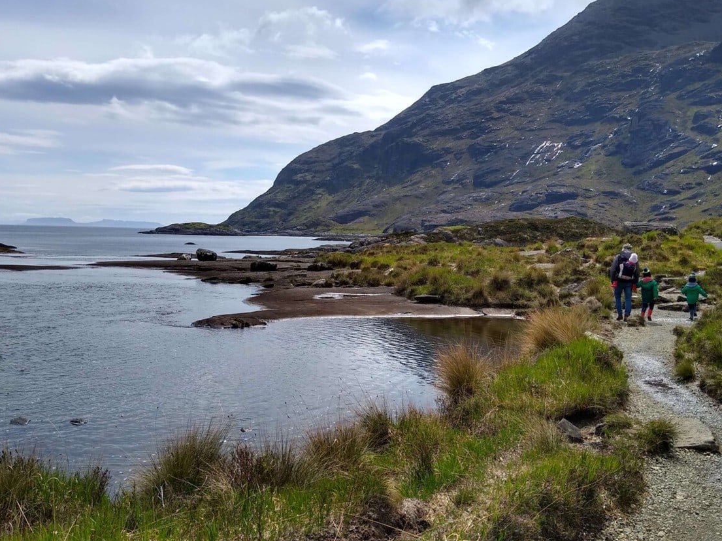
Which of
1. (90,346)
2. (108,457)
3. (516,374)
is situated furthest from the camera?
(90,346)

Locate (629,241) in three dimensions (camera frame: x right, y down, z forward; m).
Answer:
(20.06, -2.13, 40.63)

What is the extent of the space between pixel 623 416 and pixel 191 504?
6850mm

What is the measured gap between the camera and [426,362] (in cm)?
1737

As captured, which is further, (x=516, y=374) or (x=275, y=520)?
(x=516, y=374)

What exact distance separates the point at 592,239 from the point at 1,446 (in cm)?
4905

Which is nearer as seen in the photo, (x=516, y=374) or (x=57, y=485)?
(x=57, y=485)

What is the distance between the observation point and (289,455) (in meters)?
7.38

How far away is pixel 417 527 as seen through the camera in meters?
5.97

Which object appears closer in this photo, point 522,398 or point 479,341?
point 522,398

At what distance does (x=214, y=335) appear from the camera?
835 inches

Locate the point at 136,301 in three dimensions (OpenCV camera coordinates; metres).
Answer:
(-12.87, 1.77, 32.53)

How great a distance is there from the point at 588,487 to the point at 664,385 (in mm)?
6253

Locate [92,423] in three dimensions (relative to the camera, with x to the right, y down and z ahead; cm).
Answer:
(-531, 303, 1127)

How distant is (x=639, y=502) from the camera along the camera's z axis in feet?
21.9

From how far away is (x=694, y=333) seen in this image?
14055 millimetres

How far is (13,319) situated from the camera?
970 inches

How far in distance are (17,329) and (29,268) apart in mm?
39218

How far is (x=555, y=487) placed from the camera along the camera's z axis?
6.25m

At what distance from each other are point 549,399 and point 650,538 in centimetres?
415

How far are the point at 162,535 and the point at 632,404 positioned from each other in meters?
8.54

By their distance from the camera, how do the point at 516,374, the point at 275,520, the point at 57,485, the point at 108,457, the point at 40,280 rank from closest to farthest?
the point at 275,520 → the point at 57,485 → the point at 108,457 → the point at 516,374 → the point at 40,280

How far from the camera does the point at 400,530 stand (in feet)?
18.8
